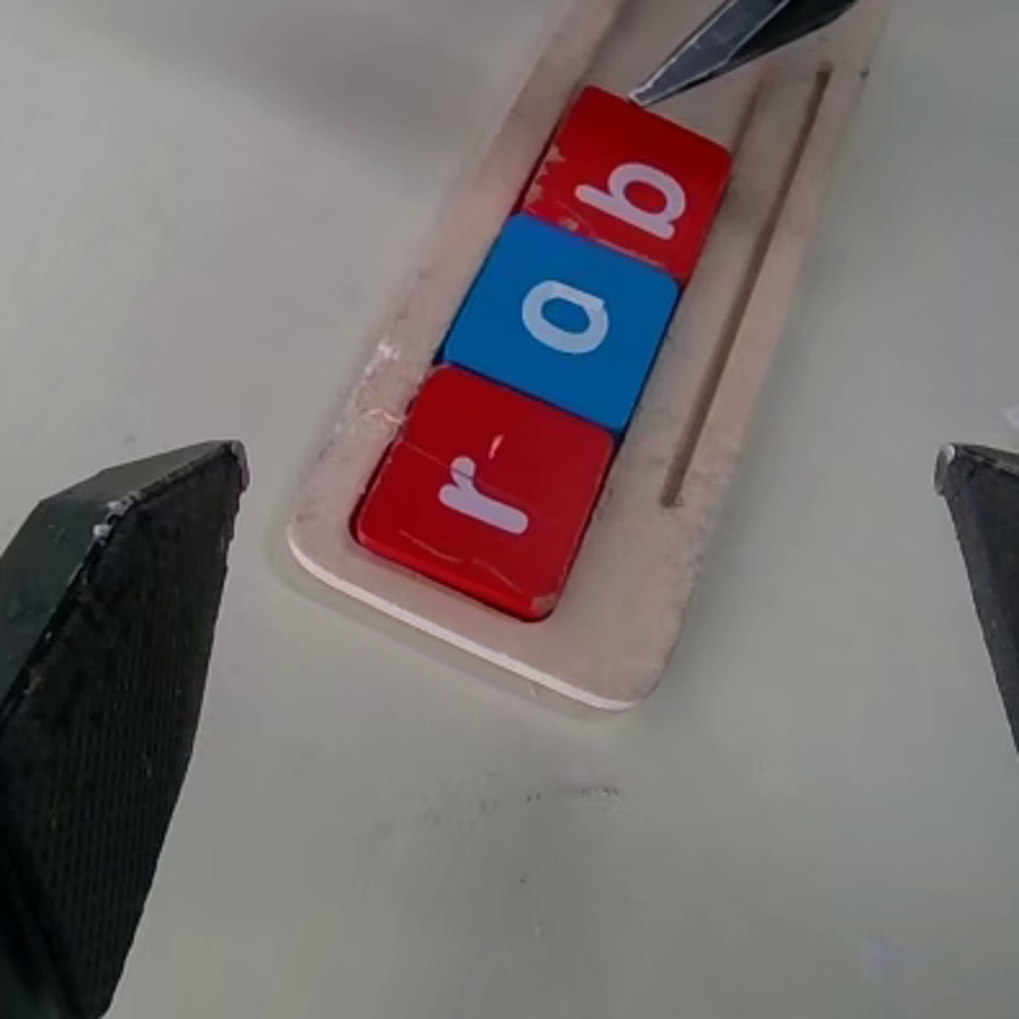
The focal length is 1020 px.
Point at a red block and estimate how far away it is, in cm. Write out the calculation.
Location: (487, 485)
Edges: (392, 448), (580, 532)
Size in the image = √((580 − 392)² + (532 − 448)²) = 206 px
True size ≈ 3.1 cm
Distance = focal length × true size ÷ size in the image = 1020 × 3.1 ÷ 206 = 15.3 cm
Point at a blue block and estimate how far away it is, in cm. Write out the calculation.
Location: (562, 322)
Edges: (476, 282), (652, 357)
Size in the image = √((652 − 476)² + (357 − 282)²) = 191 px
True size ≈ 3.1 cm
Distance = focal length × true size ÷ size in the image = 1020 × 3.1 ÷ 191 = 16.6 cm
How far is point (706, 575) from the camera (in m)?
0.158
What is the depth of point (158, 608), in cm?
8.0
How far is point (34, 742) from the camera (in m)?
0.062
